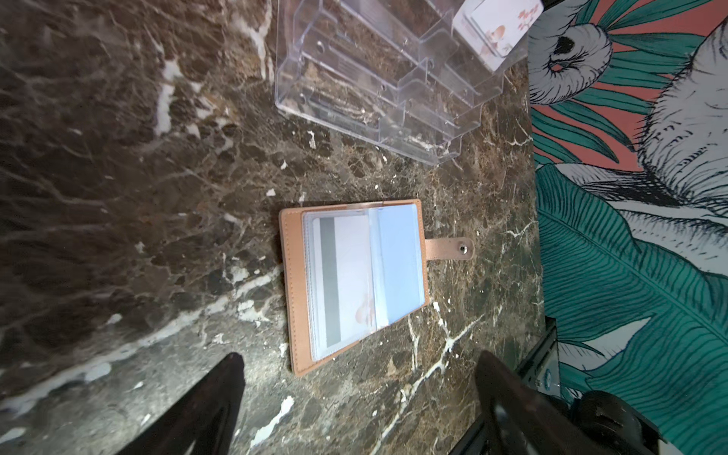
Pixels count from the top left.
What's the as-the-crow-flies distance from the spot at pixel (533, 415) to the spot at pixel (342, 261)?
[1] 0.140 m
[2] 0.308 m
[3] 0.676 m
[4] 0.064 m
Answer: [1]
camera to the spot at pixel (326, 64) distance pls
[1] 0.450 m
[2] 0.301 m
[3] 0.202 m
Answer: [3]
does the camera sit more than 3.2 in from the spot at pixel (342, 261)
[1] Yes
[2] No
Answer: [1]
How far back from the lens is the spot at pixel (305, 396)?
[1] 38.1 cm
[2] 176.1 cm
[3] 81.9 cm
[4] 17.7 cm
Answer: [4]
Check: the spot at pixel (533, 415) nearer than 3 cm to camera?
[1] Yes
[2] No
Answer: [2]
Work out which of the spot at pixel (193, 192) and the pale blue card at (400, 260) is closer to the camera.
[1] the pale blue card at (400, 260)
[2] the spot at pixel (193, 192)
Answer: [2]
